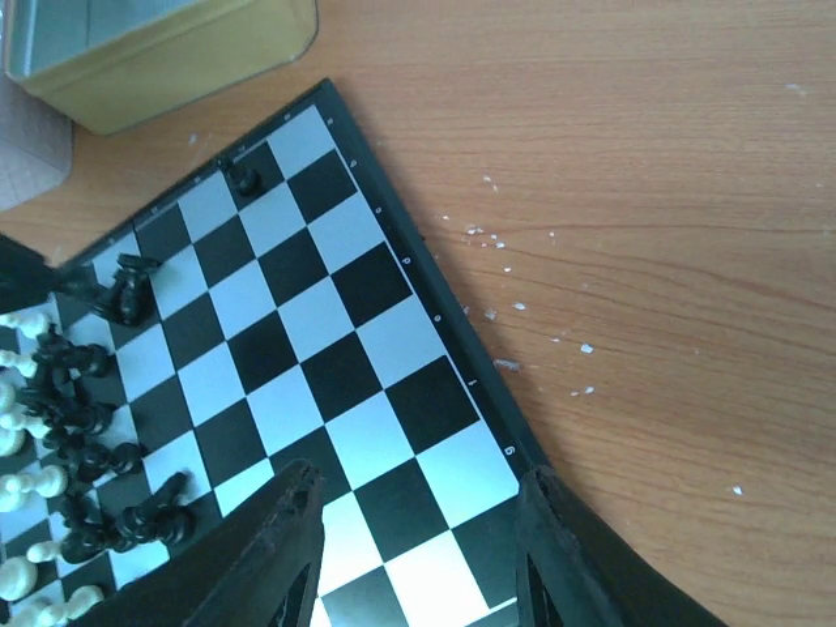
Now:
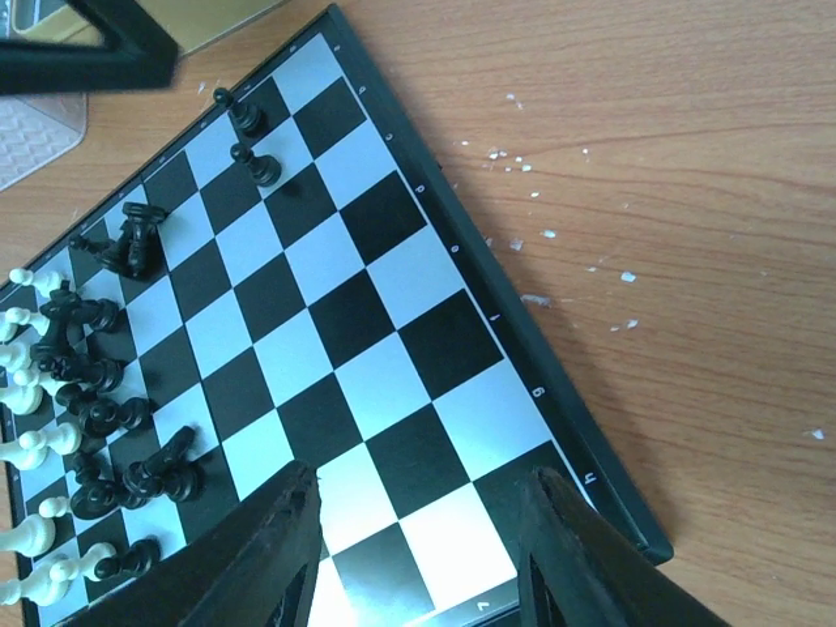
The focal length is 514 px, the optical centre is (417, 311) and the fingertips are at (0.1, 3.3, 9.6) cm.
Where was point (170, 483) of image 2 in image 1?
[163, 527]
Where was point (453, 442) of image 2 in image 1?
[434, 493]
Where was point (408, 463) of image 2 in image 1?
[393, 511]
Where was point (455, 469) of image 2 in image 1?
[435, 517]
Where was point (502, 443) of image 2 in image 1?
[477, 495]
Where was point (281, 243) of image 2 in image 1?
[274, 301]
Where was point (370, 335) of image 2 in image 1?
[359, 392]
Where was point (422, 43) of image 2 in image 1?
[408, 121]
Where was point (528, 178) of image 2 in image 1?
[501, 254]
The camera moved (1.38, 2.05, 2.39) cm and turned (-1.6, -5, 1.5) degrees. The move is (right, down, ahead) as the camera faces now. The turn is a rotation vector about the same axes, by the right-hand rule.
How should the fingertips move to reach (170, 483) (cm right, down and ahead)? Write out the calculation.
Same point in image 1: (163, 527)
Lens distortion: small
Without the rotation = (163, 527) rotated by (1.6, 5, -1.5) degrees = (224, 508)
Disparity in x = 224 - 170 = 54 px
Pixels from centre = 224 - 417 = -193 px
Depth = (focal length * move right - pixels from centre * move ahead) / disparity = (514 * 1.38 - (-193) * 2.39) / 54 = (709.32 - (-461.27)) / 54 = 1170.59 / 54 = 21.7 cm
Right of the camera: about -10.6 cm
Down from the camera: about 7.4 cm
From the fingertips = (right, down, depth) - fingertips = (-10.6, 7.4, 21.7) - (0.1, 3.3, 9.6) = (-10.7, 4.1, 12.1) cm
Would the fingertips close on that exact spot? no
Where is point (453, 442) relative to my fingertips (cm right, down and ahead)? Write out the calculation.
Same point in image 1: (434, 493)
Lens distortion: small
Without the rotation = (434, 493) rotated by (1.6, 5, -1.5) degrees = (483, 477)
Disparity in y = 477 - 442 = 35 px
Pixels from centre = 477 - 311 = 166 px
Depth = (focal length * move down - pixels from centre * move ahead) / disparity = (514 * 2.05 - 166 * 2.39) / 35 = (1053.7 - 396.74) / 35 = 656.96 / 35 = 18.8 cm
Right of the camera = (x - centre x) * depth / focal length = (453 - 417) * 18.8 / 514 = 1.3 cm
Down from the camera = (y - centre y) * depth / focal length = (442 - 311) * 18.8 / 514 = 4.8 cm
From the fingertips = (right, down, depth) - fingertips = (1.3, 4.8, 18.8) - (0.1, 3.3, 9.6) = (1.2, 1.5, 9.2) cm
Would the fingertips close on that exact spot? no
